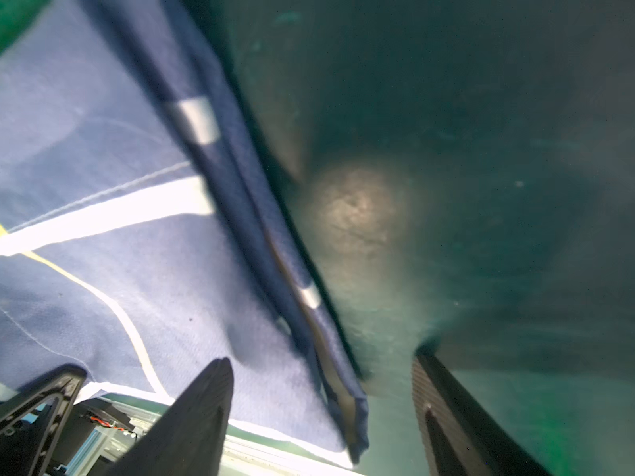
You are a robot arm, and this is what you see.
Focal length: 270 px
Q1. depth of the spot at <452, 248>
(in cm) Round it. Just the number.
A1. 7

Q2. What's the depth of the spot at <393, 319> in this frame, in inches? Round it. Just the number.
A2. 4

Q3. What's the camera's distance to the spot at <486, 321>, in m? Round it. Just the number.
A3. 0.08

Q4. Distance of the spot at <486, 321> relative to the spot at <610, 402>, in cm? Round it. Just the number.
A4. 5

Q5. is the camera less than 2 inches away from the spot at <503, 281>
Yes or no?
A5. no

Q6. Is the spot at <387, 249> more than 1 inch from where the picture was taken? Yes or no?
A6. yes

